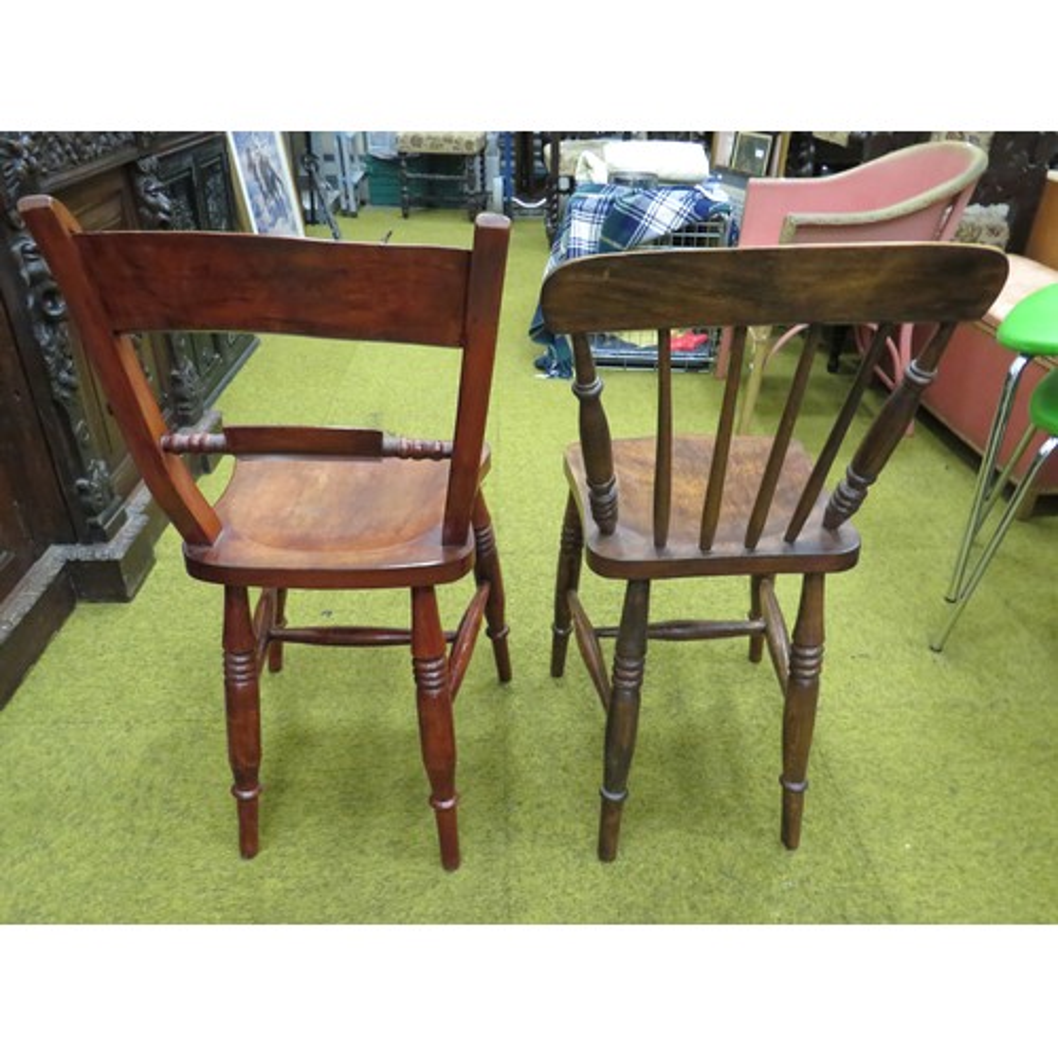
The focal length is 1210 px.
how wide would u say the turned chair leg @ 434,718 is -> roughly 4 centimetres
Determine the length of the turned chair leg @ 434,718. -> It comes to about 36 centimetres.
The folded blanket or the chair seat @ 333,525, farther from camera? -> It's the folded blanket.
